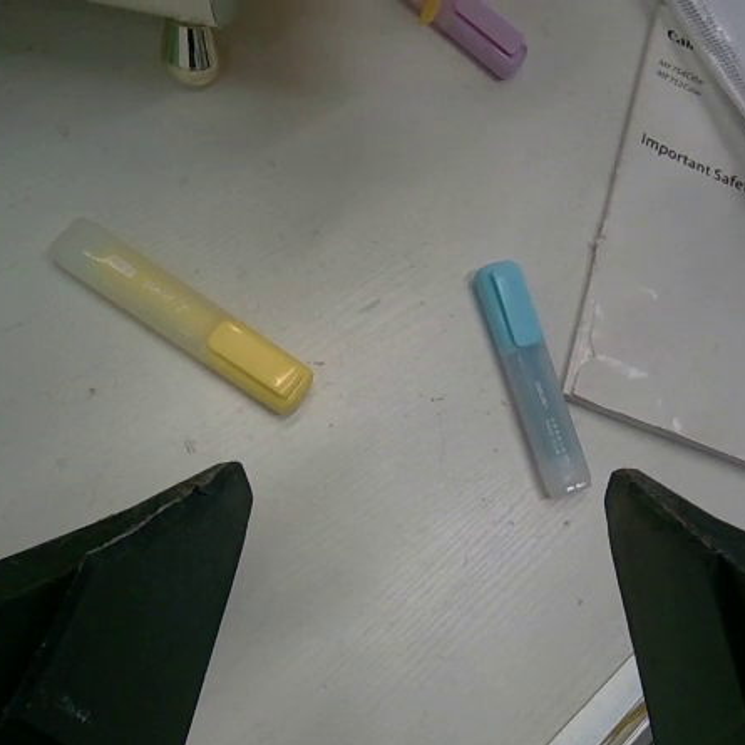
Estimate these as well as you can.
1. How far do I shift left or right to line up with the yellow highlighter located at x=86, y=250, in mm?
146 mm left.
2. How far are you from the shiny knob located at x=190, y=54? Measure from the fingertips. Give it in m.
0.251 m.
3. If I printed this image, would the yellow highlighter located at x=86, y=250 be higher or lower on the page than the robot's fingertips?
Higher.
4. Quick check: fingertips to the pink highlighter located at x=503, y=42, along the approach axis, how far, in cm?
28.4 cm.
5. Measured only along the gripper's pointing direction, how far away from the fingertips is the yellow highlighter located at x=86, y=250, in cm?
14.0 cm.
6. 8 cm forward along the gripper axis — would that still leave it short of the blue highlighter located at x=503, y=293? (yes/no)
Yes.
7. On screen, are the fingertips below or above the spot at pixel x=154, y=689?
Above.
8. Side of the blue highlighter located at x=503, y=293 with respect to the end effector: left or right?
Right.
